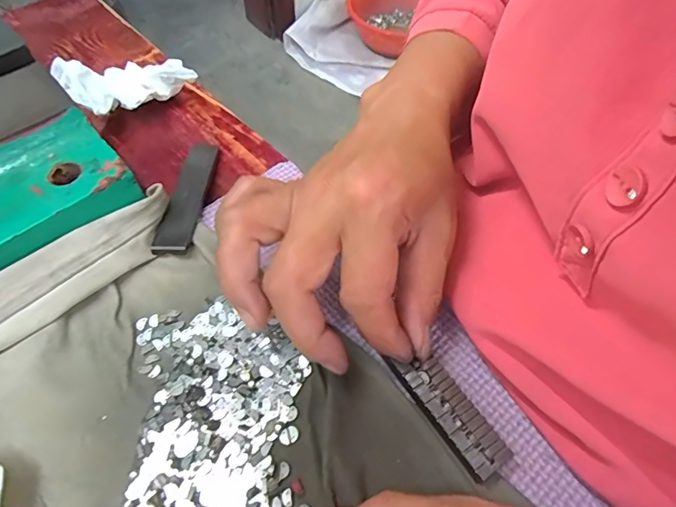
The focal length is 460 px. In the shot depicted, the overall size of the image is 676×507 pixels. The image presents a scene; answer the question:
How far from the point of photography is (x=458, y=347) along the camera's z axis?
0.226m

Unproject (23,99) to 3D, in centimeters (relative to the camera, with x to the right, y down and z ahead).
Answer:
(-15.8, -7.7, 23.1)

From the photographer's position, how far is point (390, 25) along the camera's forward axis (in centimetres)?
164.8

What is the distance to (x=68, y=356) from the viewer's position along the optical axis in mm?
210

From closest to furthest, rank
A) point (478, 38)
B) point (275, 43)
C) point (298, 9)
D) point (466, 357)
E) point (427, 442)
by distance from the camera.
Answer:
point (427, 442) < point (466, 357) < point (478, 38) < point (298, 9) < point (275, 43)

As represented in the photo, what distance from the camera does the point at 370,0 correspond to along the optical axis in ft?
5.320

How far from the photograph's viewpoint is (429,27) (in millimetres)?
289

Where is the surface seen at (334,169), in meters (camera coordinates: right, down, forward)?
(-0.001, -0.035, 0.194)

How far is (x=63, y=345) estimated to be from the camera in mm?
211

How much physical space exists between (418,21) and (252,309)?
222 millimetres

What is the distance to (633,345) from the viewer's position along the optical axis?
149mm

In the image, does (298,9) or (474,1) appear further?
(298,9)

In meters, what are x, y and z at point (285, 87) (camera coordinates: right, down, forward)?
(-0.164, -0.521, 1.443)

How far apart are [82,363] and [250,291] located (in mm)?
92

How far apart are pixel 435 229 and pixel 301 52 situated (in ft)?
4.826

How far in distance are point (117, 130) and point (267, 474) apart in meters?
0.246

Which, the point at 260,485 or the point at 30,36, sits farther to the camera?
the point at 30,36

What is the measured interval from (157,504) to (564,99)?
0.217 meters

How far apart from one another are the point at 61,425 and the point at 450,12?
0.304 m

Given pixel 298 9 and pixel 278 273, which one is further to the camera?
pixel 298 9

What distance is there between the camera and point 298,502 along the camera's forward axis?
7.28 inches

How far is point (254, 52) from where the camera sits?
5.276 feet

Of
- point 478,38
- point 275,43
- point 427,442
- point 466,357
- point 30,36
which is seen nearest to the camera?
point 427,442
